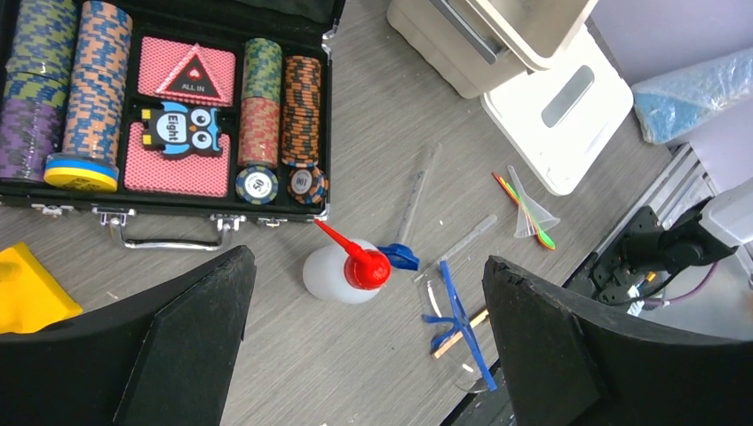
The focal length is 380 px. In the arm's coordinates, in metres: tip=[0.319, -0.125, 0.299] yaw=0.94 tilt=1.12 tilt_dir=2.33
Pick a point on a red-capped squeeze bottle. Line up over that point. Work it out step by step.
Red-capped squeeze bottle: pixel (346, 268)
Going straight down, the gripper lands at: (275, 284)
Gap right in the picture ≈ 0.042 m
Gap up in the picture ≈ 0.010 m
Picture right, in the arm's axes = (cos(yaw), sin(yaw)) = (cos(0.94), sin(0.94)) = (0.590, 0.808)
Picture up, in the arm's axes = (-sin(yaw), cos(yaw)) = (-0.808, 0.590)
Move = gap right × picture right + gap up × picture up = 0.042 × (0.590, 0.808) + 0.010 × (-0.808, 0.590) = (0.017, 0.040) m
Goal = tip + move = (0.319, -0.125) + (0.017, 0.040) = (0.336, -0.085) m
Length of the move = √(0.017² + 0.040²) = 0.043 m
Lined up before moving (within 0.02 m)? 0.043 ≥ 0.02, so no
